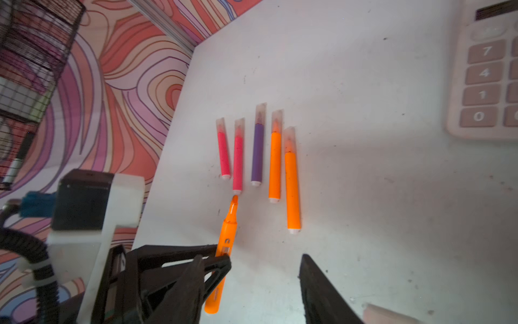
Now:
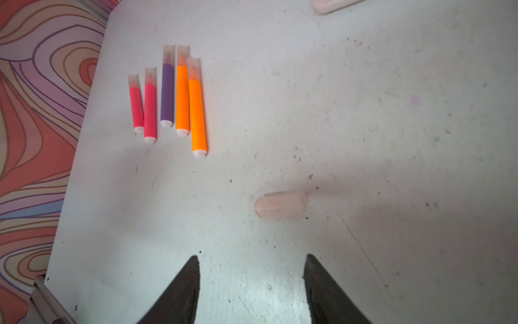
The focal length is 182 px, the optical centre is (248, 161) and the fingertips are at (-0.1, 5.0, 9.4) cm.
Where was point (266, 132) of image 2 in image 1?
[374, 238]
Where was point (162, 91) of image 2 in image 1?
[253, 151]
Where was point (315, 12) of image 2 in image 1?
[445, 130]
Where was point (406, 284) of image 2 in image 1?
out of view
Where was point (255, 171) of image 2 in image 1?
[357, 274]
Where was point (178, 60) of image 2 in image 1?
[272, 125]
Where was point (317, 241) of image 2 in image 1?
out of view
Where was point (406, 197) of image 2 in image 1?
out of view
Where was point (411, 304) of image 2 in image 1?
out of view
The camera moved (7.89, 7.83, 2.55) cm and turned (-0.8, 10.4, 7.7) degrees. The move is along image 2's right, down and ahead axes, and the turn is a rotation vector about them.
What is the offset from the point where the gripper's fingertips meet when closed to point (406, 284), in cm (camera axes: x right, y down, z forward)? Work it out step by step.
Same point in image 1: out of view, so can't triangulate
Depth by eye ≈ 10.2 cm
Right of the camera ≈ 8.9 cm
Down from the camera ≈ 6.5 cm
Offset = (right, down, depth) − fingertips = (8.9, 6.5, 10.2) − (-0.1, 5.0, 9.4) = (9.0, 1.5, 0.8) cm
If I closed now, would that point be between the fingertips? no
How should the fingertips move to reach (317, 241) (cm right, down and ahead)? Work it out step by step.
Same point in image 1: out of view, so can't triangulate
Depth by eye ≈ 13.0 cm
Right of the camera ≈ 5.0 cm
Down from the camera ≈ 5.4 cm
Offset = (right, down, depth) − fingertips = (5.0, 5.4, 13.0) − (-0.1, 5.0, 9.4) = (5.1, 0.4, 3.6) cm
If I closed now, would that point be between the fingertips? no
